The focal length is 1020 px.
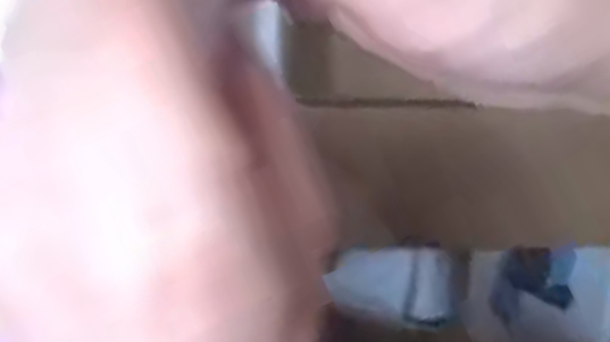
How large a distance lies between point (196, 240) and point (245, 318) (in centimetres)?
2.6

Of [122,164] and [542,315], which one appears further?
[542,315]

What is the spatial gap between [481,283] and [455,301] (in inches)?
1.47

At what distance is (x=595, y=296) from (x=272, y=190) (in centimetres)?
81.3

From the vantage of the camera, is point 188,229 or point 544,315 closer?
point 188,229

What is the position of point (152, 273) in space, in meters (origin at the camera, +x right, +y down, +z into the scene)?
(-0.030, 0.020, 0.204)

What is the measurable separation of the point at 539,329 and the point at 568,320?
0.095 ft

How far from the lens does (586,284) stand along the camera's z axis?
0.98m

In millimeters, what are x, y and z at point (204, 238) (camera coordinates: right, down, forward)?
(-20, 13, 204)

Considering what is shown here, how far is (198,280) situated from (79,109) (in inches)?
1.64

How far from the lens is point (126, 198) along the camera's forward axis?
20.1 centimetres

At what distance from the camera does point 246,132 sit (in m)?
0.22

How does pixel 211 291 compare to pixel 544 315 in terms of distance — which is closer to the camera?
pixel 211 291

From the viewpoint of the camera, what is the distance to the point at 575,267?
97.9 cm

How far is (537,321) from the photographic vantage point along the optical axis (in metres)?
0.97

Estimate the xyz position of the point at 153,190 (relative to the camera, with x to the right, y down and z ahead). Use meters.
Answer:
(-0.029, 0.004, 0.199)

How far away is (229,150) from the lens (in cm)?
20.8

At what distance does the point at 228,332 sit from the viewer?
0.22 m

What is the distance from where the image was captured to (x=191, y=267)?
20.5 centimetres

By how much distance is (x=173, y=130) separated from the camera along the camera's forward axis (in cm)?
19.9
